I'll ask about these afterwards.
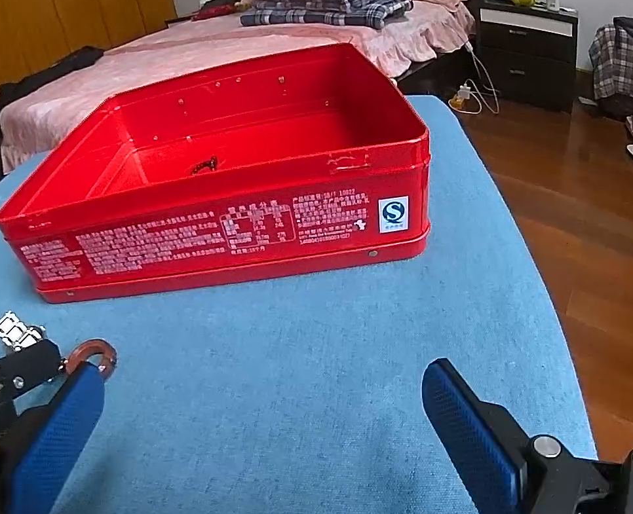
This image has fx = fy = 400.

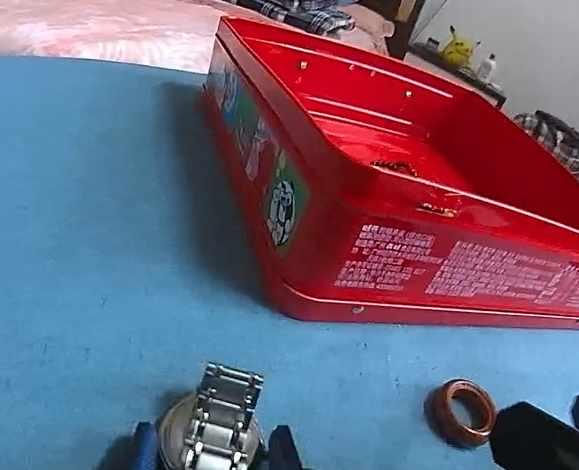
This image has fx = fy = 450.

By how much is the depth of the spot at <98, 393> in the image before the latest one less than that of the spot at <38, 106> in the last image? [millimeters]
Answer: 157 mm
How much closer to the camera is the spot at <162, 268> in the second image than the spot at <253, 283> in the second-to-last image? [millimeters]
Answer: 45 mm
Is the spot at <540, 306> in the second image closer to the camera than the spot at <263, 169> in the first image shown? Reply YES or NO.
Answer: NO
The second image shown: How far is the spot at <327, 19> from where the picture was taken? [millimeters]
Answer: 1244 mm
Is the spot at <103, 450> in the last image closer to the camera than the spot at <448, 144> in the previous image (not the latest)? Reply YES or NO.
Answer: YES
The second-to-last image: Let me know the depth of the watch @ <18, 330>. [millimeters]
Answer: 179 mm
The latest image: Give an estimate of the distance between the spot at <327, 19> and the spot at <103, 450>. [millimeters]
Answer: 1358 mm
